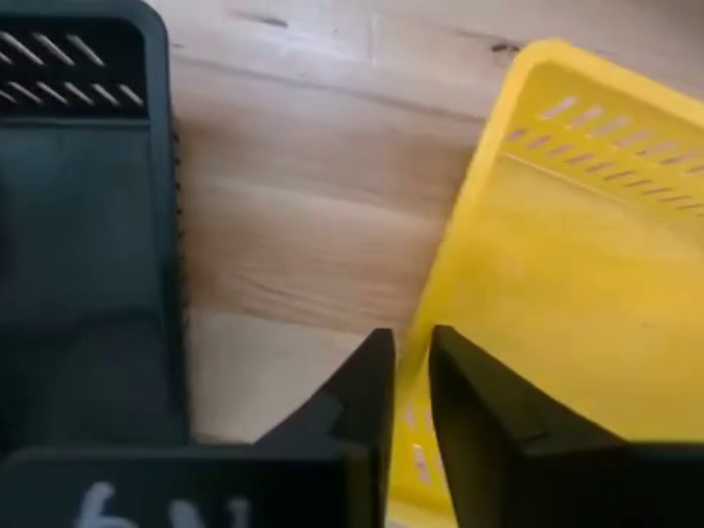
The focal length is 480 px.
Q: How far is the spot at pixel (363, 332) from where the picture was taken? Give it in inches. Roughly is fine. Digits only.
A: 6
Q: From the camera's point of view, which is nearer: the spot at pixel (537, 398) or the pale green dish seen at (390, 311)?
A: Not in the image.
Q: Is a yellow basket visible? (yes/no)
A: Yes.
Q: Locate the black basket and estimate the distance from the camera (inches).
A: (31, 250), 6 in
